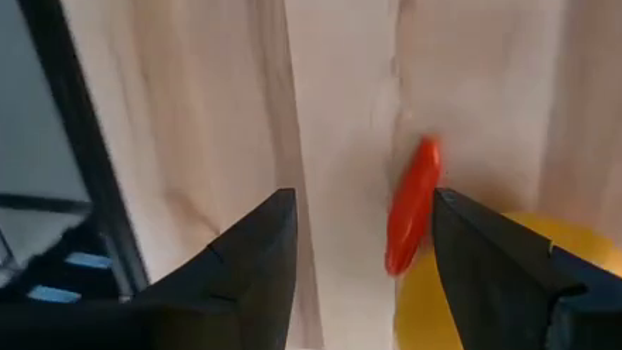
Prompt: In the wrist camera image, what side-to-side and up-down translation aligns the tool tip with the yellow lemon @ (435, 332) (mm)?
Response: Right 24 mm, down 59 mm

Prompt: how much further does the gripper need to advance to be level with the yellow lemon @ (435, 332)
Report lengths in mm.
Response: 20 mm

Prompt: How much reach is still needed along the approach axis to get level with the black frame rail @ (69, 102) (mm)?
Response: 98 mm

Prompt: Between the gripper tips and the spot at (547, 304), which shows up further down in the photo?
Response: The spot at (547, 304)

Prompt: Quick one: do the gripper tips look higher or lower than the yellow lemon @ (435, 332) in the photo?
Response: Higher

